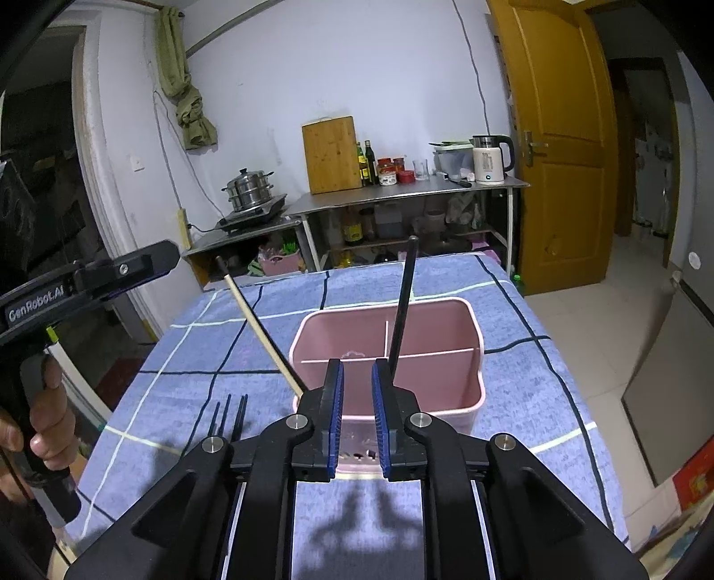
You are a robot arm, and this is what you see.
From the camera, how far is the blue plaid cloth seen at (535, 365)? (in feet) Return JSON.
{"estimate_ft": 0.9}

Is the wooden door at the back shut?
No, it's open.

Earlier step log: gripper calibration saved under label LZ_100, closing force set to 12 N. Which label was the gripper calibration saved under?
LZ_100

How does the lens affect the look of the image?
Wide-angle distortion with dark, curved corners.

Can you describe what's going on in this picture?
A two-jawed gripper is held over a table with a blue checked cloth, facing a pink divided container with sticks in it, with a kitchen counter and an open wooden door behind.

